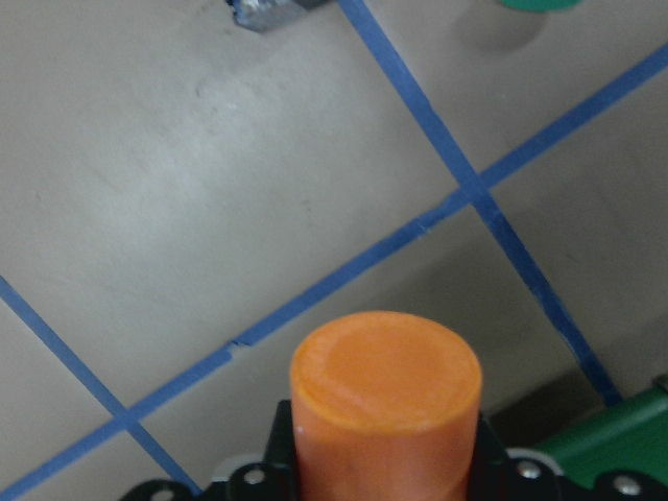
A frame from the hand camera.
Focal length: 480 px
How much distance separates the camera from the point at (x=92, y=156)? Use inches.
9.7 in

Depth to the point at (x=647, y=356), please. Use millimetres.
265 mm

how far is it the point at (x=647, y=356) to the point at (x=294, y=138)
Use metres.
0.224 m

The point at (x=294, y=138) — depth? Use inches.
9.5 in

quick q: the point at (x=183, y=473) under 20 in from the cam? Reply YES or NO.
YES

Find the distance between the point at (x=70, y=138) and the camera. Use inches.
9.6 in

